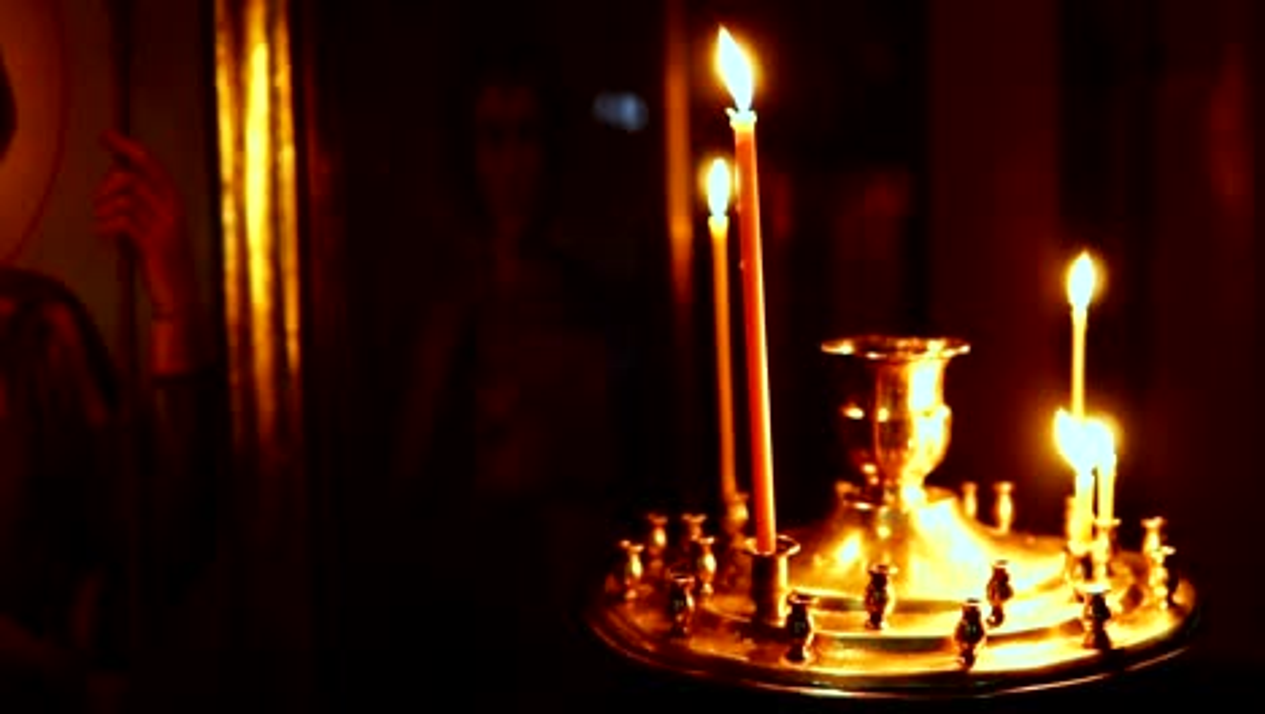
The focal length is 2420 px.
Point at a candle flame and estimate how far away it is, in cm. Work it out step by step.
Position in the image: (736, 71)
Edge pixels: (723, 28), (747, 109)
Apparent span = √((747 - 723)² + (109 - 28)²) = 84 px
True span ≈ 5.2 cm
Distance = focal length × true span / apparent span = 2420 × 5.2 / 84 = 149.8 cm
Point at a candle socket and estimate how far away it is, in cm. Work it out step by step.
Position in the image: (771, 580)
Edge pixels: (766, 626), (779, 536)
Apparent span = √((779 - 766)² + (626 - 536)²) = 91 px
True span ≈ 5.8 cm
Distance = focal length × true span / apparent span = 2420 × 5.8 / 91 = 154.2 cm
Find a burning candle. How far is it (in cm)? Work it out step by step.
Position in the image: (750, 282)
Edge pixels: (723, 28), (771, 553)
Apparent span = √((771 - 723)² + (553 - 28)²) = 527 px
True span ≈ 32.1 cm
Distance = focal length × true span / apparent span = 2420 × 32.1 / 527 = 147.4 cm
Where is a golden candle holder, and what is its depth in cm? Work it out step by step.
Position in the image: (901, 574)
Edge pixels: (604, 585), (1177, 574)
Apparent span = √((1177 - 604)² + (585 - 574)²) = 573 px
True span ≈ 37.9 cm
Distance = focal length × true span / apparent span = 2420 × 37.9 / 573 = 160.1 cm
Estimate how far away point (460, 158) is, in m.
1.97
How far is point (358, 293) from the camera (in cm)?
188.9
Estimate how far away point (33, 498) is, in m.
1.75
